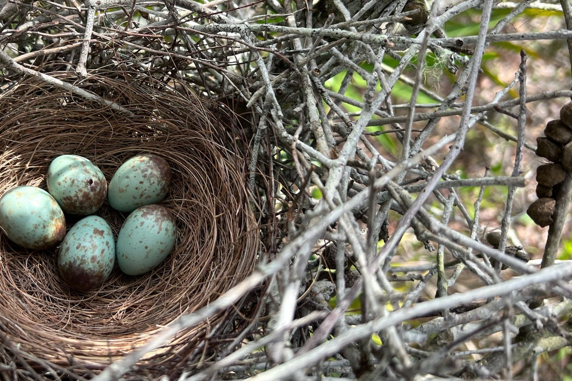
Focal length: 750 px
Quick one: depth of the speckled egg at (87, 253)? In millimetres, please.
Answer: 236 millimetres
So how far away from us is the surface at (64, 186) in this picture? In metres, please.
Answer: 0.24 metres
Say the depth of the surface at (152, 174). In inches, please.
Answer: 10 inches
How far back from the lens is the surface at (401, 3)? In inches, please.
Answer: 9 inches
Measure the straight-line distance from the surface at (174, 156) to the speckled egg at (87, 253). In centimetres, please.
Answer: 5 centimetres
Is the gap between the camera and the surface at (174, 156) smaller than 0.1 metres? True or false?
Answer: false
